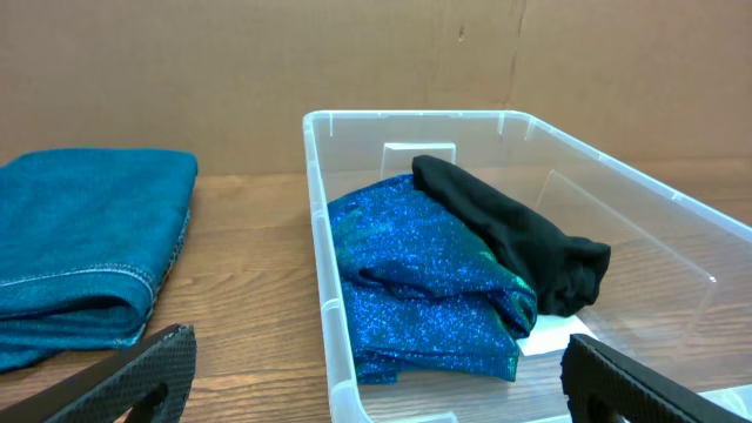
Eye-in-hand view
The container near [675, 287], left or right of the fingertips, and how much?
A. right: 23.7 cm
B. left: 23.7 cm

A. right: 23.7 cm

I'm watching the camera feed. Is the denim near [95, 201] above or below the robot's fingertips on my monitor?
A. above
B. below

A. above

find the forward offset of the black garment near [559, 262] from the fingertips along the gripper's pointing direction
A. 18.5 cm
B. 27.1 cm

A. 18.5 cm

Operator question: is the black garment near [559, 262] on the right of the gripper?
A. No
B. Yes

B. Yes

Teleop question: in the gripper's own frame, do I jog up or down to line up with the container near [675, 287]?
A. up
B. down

B. down

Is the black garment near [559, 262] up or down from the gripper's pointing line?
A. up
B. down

B. down

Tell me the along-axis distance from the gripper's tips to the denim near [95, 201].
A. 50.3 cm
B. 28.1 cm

B. 28.1 cm

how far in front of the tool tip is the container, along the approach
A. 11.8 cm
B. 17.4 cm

B. 17.4 cm

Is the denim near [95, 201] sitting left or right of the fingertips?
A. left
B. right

A. left

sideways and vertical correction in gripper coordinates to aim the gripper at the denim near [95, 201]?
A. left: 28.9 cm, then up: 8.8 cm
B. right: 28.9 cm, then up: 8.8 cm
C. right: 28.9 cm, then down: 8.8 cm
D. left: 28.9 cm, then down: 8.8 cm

D. left: 28.9 cm, then down: 8.8 cm

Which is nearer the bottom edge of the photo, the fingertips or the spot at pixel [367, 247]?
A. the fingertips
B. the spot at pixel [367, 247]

A. the fingertips

